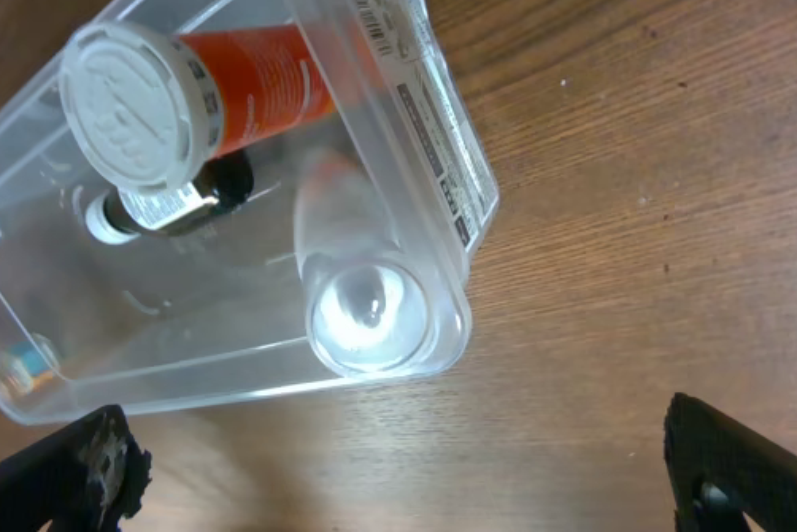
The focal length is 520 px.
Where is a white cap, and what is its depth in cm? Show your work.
Location: (140, 97)
Endpoints: (140, 27), (140, 192)
Apparent size = 192 - 27 = 165 px
Actual size ≈ 3.3 cm
Depth = focal length * actual size / apparent size = 520 * 3.3 / 165 = 10.4 cm
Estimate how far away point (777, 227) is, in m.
0.184
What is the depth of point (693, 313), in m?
0.210
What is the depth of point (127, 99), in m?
0.101
